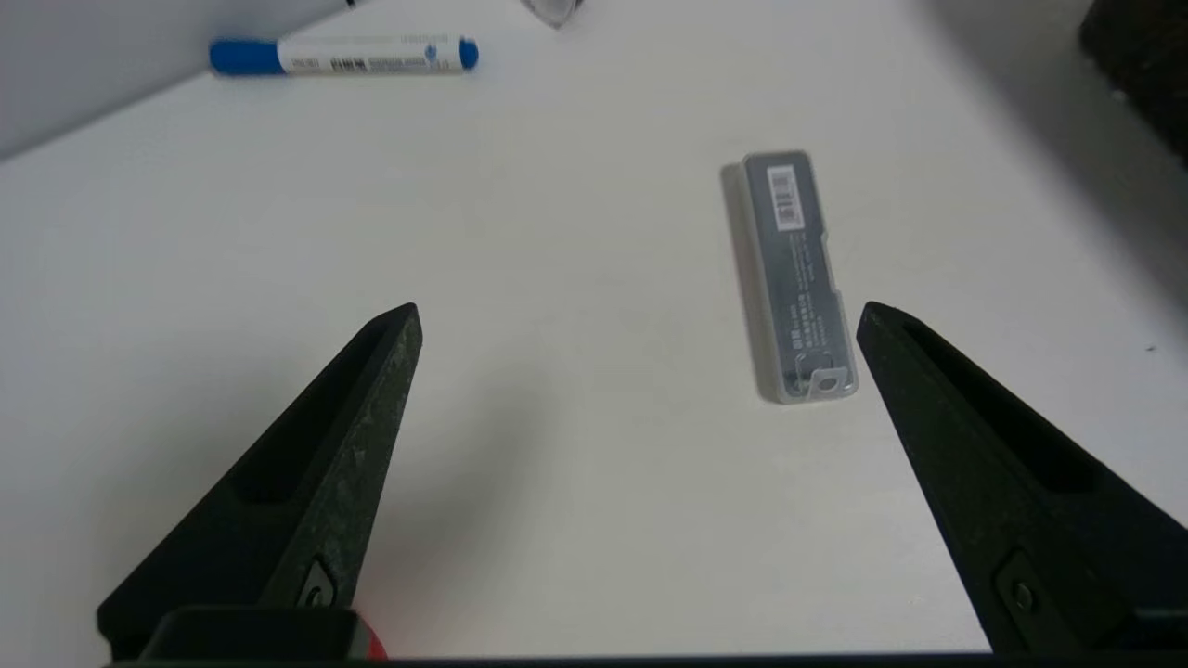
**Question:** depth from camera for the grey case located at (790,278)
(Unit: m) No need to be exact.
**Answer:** Estimated at 0.29 m.

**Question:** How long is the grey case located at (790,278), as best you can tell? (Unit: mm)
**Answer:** close to 124 mm

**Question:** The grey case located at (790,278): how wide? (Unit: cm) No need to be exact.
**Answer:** Probably around 3 cm.

